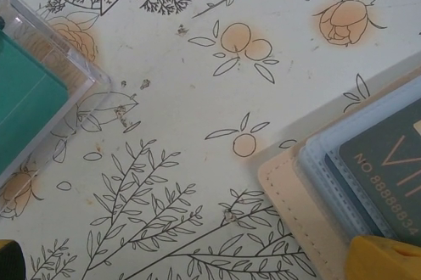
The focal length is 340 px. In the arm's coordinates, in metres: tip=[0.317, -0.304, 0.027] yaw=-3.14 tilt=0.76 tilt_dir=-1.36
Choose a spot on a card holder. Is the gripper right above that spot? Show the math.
Card holder: pixel (294, 195)
Where the gripper would land: (195, 251)
Error right in the image ≈ 0.033 m
Error up in the image ≈ 0.017 m
Image right, in the arm's axes = (cos(yaw), sin(yaw)) = (cos(-3.14), sin(-3.14)) = (-1.000, -0.002)
Image up, in the arm's axes = (-sin(yaw), cos(yaw)) = (0.002, -1.000)
Move = error right × image right + error up × image up = 0.033 × (-1.000, -0.002) + 0.017 × (0.002, -1.000) = (-0.033, -0.017) m
Target = tip + move = (0.317, -0.304) + (-0.033, -0.017) = (0.284, -0.321) m
Length of the move = √((-0.033)² + (-0.017)²) = 0.037 m
Lined up (within 0.02 m)? 0.037 ≥ 0.02, so no
